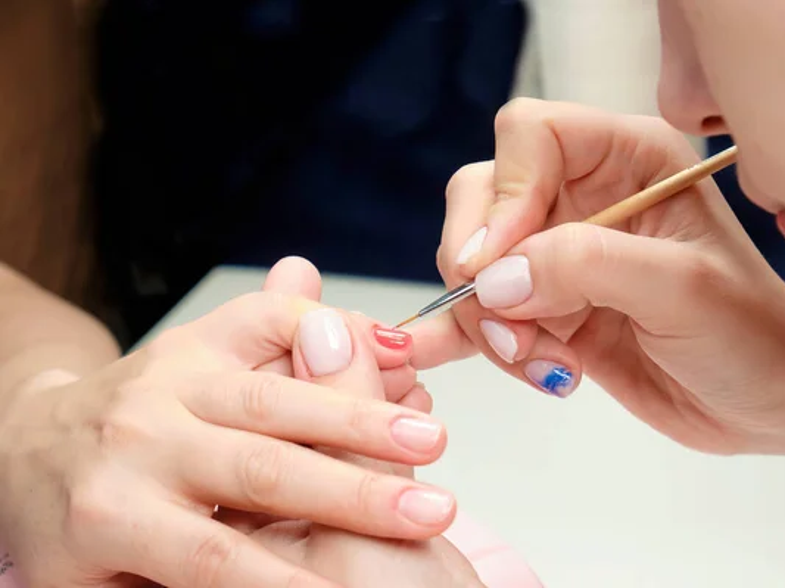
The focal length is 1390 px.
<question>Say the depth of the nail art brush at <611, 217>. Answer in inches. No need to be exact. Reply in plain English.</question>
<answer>The camera is 15 inches from the nail art brush at <611, 217>.</answer>
